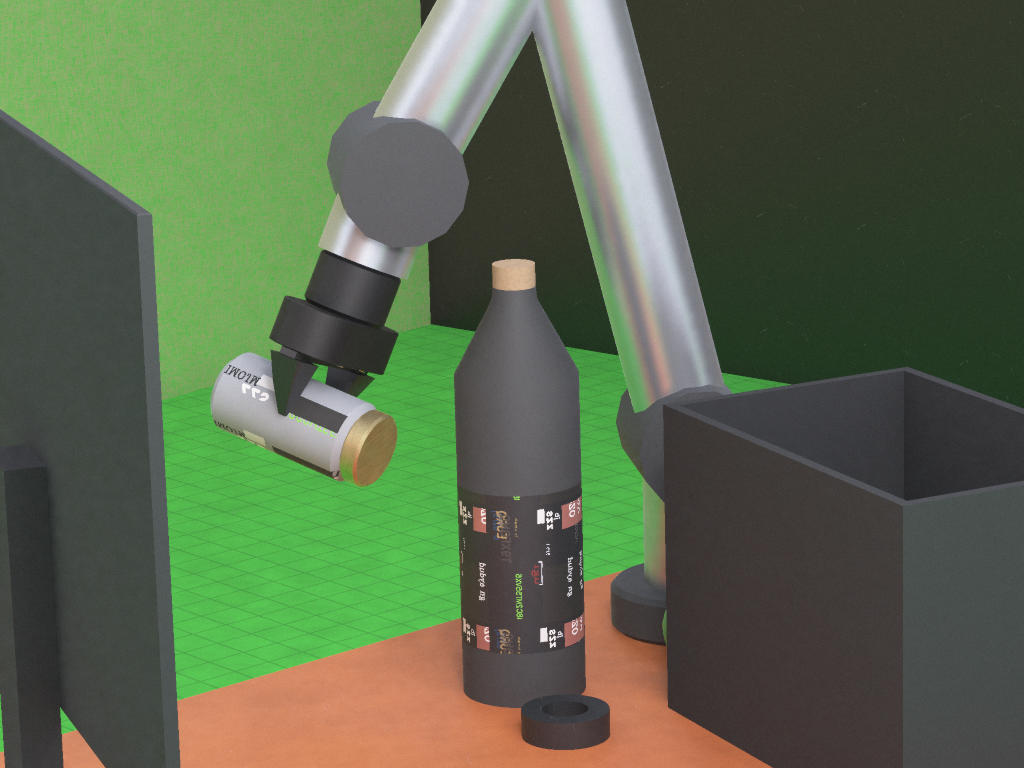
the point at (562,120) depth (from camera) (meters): 2.52
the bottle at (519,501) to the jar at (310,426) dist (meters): 0.19
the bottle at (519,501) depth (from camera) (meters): 2.43
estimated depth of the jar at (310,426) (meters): 2.52
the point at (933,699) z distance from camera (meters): 2.18
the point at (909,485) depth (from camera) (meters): 2.49
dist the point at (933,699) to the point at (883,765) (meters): 0.06
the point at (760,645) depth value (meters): 2.33
